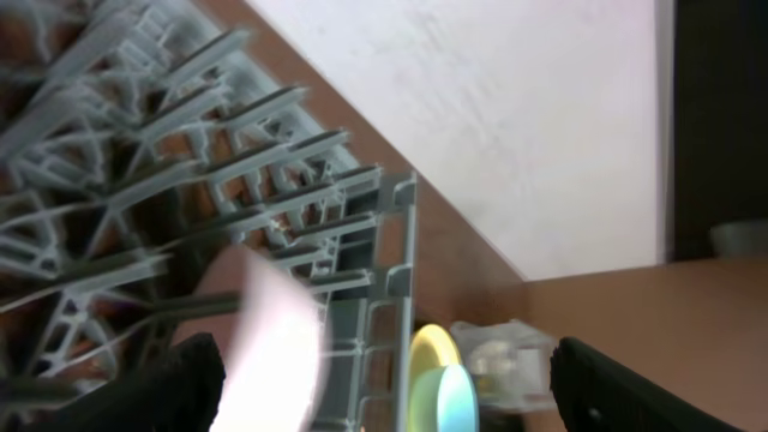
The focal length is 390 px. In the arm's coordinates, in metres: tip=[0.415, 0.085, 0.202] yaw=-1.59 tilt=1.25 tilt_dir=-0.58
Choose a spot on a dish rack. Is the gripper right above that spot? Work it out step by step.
Dish rack: at (174, 118)
Where the gripper would land: (46, 380)
Offset right in the image ~ 0.003 m
Offset up in the image ~ 0.149 m
Image right, in the arm's axes = (cos(yaw), sin(yaw)) = (cos(-1.59), sin(-1.59)) = (-0.019, -1.000)
Image up, in the arm's axes = (-sin(yaw), cos(yaw)) = (1.000, -0.019)
Move = offset right * image right + offset up * image up = 0.003 * (-0.019, -1.000) + 0.149 * (1.000, -0.019) = (0.149, -0.006) m
Target = tip + move = (0.415, 0.085) + (0.149, -0.006) = (0.564, 0.079) m
Length of the move = sqrt(0.149**2 + (-0.006)**2) = 0.149 m
Lined up (within 0.02 m)? 0.149 >= 0.02, so no
